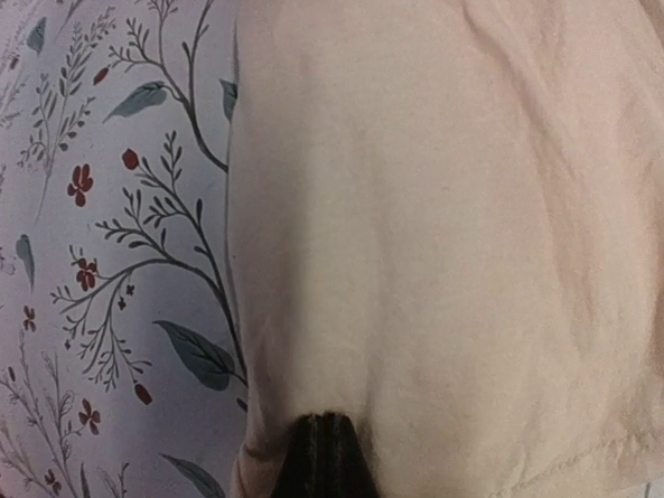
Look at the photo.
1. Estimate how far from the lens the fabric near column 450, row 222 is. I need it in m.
0.088 meters
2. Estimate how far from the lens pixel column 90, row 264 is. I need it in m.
0.123 meters
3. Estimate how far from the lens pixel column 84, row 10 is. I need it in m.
0.140 meters
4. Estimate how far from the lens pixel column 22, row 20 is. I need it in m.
0.160 meters
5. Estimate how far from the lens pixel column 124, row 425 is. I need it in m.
0.116 meters
